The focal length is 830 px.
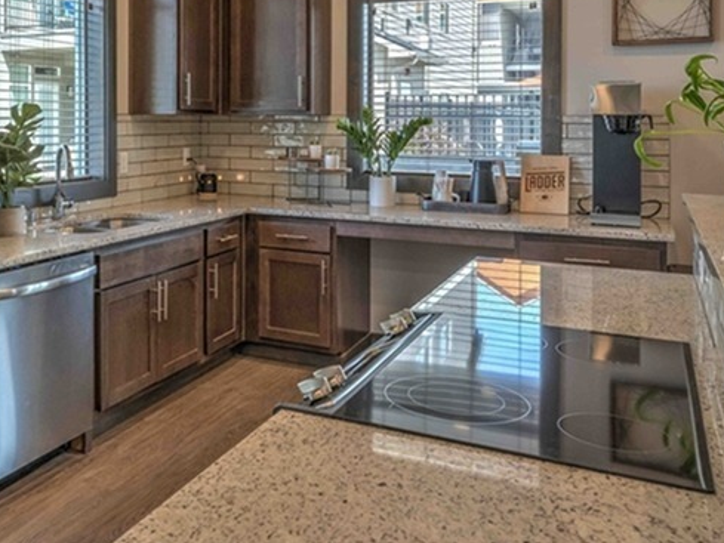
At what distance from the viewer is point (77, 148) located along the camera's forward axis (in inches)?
168

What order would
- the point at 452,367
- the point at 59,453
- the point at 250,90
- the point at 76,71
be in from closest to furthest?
the point at 452,367 < the point at 59,453 < the point at 76,71 < the point at 250,90

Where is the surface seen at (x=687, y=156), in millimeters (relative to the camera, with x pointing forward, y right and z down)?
(4594, 1591, -614)

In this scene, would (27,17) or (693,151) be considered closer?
(27,17)

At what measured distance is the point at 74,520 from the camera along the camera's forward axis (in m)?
2.98

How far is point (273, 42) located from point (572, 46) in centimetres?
165

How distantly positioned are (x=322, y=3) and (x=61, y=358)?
8.96 ft

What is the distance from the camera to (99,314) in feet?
11.5

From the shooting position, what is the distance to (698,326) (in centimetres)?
234

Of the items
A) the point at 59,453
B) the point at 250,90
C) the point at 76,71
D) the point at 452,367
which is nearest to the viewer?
the point at 452,367

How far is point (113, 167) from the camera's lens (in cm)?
451

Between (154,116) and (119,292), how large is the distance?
1.56 metres

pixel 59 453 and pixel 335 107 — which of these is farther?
pixel 335 107

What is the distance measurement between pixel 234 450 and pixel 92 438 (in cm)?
251

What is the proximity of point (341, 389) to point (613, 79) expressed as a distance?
137 inches

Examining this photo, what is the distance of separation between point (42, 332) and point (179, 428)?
0.98 metres

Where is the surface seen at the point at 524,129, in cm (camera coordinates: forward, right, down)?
(493, 89, -82)

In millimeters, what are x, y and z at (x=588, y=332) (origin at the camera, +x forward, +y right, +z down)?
(2203, 519, 129)

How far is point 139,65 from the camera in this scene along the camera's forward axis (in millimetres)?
4546

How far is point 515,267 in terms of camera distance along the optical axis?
309cm

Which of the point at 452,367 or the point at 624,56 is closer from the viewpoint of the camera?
the point at 452,367

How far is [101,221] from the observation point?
13.6 ft

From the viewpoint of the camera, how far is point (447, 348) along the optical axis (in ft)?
6.50
